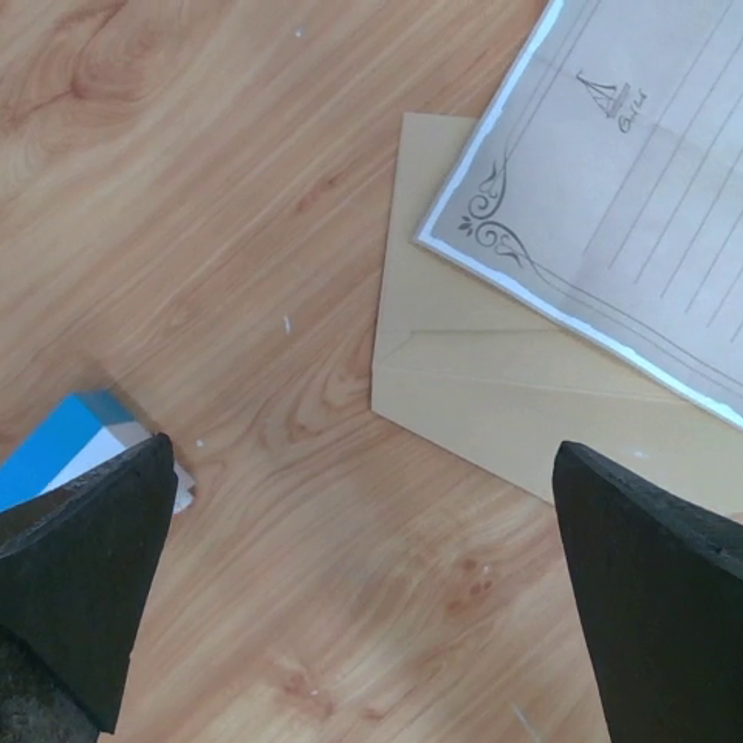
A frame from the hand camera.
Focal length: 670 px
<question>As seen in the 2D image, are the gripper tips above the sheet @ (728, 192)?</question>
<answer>No.</answer>
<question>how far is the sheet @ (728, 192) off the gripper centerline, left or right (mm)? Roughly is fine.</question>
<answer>151 millimetres right.</answer>
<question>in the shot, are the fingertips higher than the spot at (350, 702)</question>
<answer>Yes.</answer>
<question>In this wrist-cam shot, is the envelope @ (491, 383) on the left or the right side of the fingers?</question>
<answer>Right.</answer>
